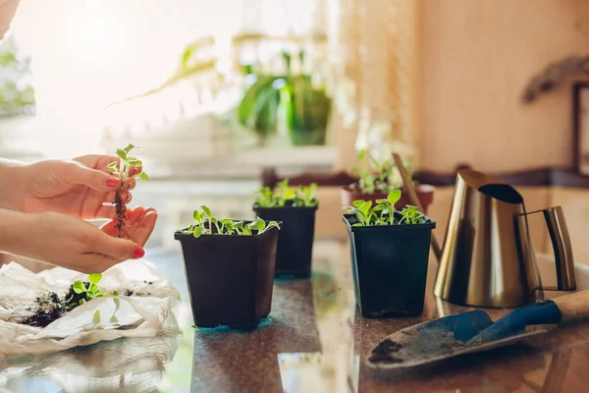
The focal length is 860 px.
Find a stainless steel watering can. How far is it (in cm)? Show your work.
Pixel: (497, 247)
Endpoints: (455, 184), (535, 300)
Span in the image = sqrt((535 - 455)^2 + (300 - 184)^2) = 141 px
Physical span ≈ 17.0 cm
Depth = focal length * physical span / span in the image = 860 * 17.0 / 141 = 103.7 cm
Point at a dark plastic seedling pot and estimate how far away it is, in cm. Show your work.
Pixel: (230, 277)
Endpoints: (228, 235), (233, 328)
Span in the image = sqrt((233 - 228)^2 + (328 - 235)^2) = 93 px
Physical span ≈ 10.3 cm
Depth = focal length * physical span / span in the image = 860 * 10.3 / 93 = 95.2 cm
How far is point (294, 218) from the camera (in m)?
1.213
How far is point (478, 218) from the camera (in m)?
1.048
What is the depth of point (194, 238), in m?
0.947
